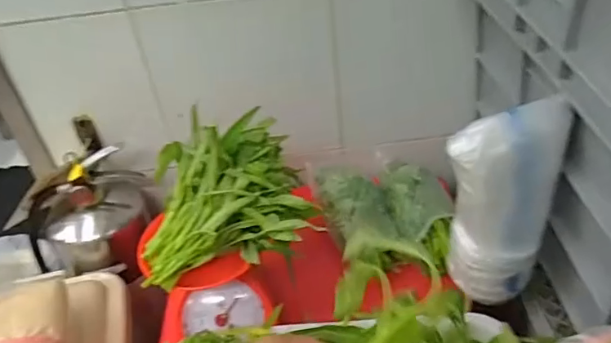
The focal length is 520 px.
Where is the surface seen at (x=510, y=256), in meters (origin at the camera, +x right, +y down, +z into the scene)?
(0.230, 0.095, 0.582)

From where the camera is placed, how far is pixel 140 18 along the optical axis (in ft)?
2.56

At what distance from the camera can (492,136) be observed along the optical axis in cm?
51.3

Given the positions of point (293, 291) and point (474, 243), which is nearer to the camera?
point (474, 243)

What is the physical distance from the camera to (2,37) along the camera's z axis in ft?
2.68

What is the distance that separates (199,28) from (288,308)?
0.43 meters

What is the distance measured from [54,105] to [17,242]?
1.223ft

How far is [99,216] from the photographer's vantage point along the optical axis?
922 millimetres

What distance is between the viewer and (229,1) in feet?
2.48

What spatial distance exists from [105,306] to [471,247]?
1.811 feet

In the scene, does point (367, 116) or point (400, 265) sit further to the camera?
point (367, 116)

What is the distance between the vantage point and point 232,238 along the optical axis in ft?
2.08

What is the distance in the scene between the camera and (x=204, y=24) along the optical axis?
30.14 inches

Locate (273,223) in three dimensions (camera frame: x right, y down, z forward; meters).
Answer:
(-0.039, 0.062, 0.622)

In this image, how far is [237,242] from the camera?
24.92 inches

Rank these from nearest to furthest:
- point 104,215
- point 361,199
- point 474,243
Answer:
point 474,243 → point 361,199 → point 104,215

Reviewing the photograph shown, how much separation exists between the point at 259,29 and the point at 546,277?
535 mm

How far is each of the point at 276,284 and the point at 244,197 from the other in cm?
18.5

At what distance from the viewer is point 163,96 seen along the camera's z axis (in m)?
0.85

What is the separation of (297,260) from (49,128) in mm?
510

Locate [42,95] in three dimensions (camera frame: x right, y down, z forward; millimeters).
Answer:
(-445, -129, 877)

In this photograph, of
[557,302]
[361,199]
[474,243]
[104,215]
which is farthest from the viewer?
[104,215]
